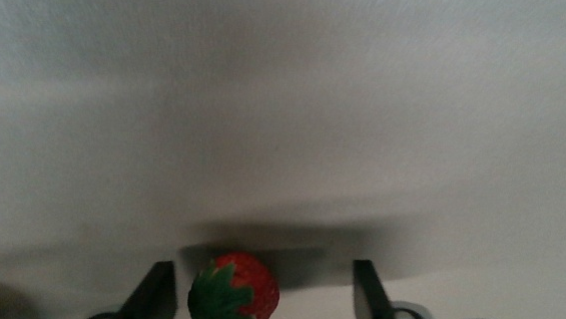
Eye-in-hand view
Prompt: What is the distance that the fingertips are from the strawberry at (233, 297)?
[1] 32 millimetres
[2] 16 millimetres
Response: 1

